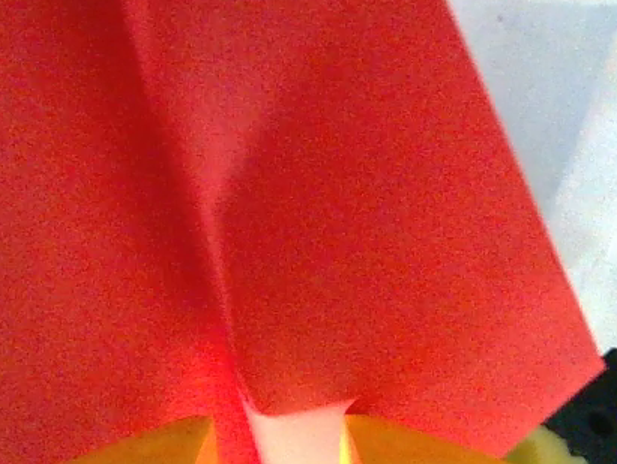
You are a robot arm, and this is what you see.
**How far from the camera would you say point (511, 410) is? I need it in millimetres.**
114 mm.

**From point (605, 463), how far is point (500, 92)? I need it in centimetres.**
9.4 cm.

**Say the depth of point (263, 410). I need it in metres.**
0.109 m.

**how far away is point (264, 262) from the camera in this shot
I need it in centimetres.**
10.1 cm.

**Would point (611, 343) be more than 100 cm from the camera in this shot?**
No.

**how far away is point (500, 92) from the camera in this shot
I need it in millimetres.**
162 mm.

